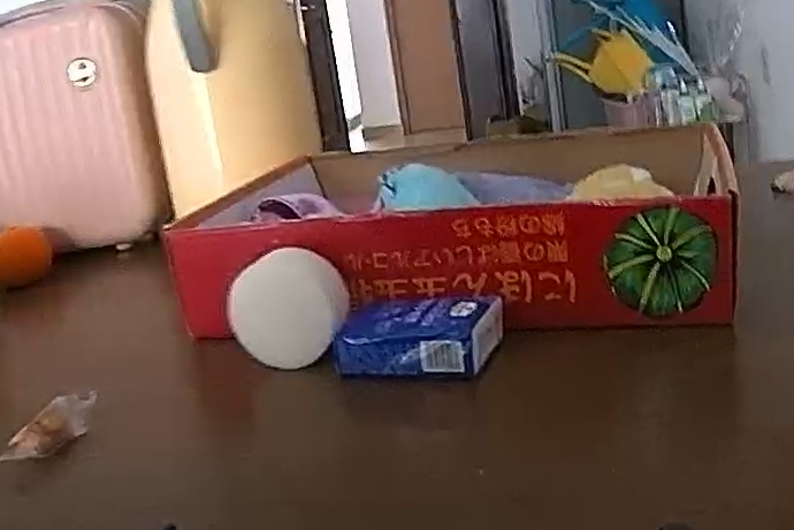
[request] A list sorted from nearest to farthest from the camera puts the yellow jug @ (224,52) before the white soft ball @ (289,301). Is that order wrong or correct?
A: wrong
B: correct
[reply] A
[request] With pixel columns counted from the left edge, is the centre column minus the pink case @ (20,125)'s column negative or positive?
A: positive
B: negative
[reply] A
